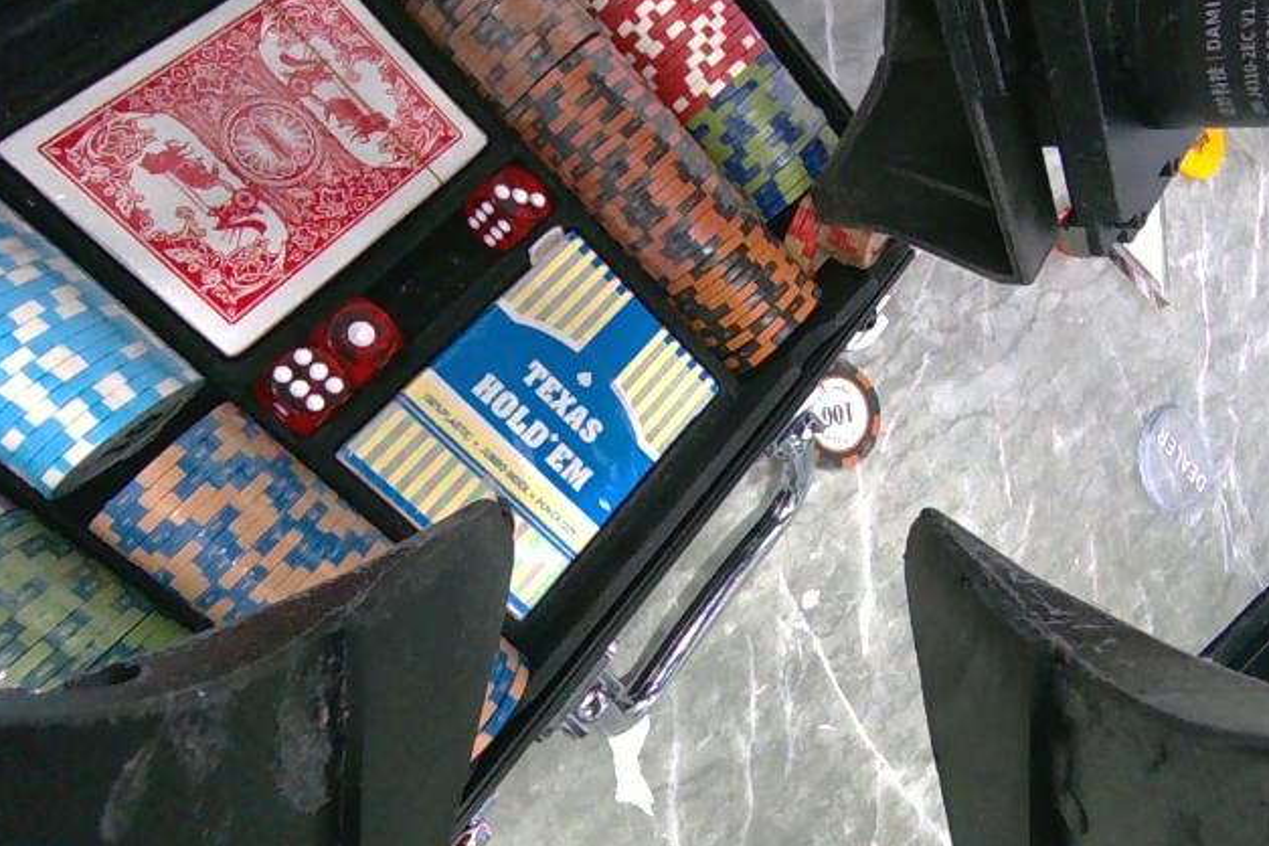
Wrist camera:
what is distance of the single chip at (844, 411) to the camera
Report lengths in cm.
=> 32.2 cm
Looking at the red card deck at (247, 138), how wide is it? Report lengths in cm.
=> 8.9 cm
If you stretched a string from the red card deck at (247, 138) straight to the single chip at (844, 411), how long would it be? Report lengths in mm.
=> 204 mm
